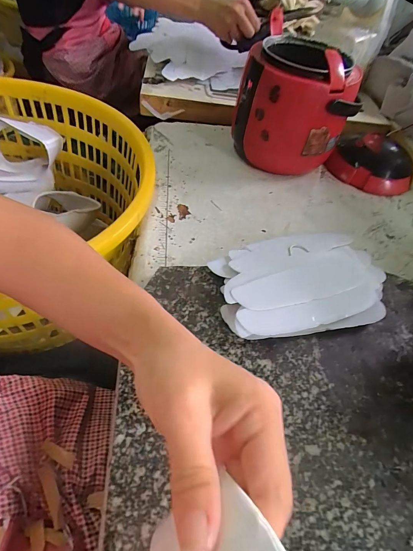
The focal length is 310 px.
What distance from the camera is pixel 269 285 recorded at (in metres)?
0.340

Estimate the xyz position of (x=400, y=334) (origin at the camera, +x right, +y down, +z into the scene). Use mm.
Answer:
(222, 68, 353)

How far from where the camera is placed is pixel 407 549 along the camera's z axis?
239 mm

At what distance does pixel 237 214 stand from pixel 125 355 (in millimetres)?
335

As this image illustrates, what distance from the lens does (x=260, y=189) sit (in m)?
0.513

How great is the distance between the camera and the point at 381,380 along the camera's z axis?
12.49 inches

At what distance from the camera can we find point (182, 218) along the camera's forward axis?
453 mm

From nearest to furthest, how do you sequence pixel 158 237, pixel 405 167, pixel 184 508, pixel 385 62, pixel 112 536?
pixel 184 508, pixel 112 536, pixel 158 237, pixel 405 167, pixel 385 62

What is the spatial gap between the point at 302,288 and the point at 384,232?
247 mm

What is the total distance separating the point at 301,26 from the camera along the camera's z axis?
2.918ft

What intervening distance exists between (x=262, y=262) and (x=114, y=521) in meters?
0.274

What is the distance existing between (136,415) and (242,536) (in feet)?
0.605

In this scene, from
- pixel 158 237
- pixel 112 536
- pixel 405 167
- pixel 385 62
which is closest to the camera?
pixel 112 536

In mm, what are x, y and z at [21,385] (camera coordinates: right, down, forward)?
(-218, 129, 367)

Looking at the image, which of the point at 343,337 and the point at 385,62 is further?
the point at 385,62

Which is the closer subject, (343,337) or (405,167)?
(343,337)

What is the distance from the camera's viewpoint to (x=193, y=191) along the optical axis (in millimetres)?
490

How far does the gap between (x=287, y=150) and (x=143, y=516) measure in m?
0.498

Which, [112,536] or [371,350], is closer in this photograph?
[112,536]

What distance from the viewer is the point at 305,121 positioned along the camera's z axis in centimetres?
45.7

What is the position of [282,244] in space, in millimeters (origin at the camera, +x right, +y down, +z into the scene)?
(98, -41, 398)

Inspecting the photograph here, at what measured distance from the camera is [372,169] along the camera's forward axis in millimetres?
541

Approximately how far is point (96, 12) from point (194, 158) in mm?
847
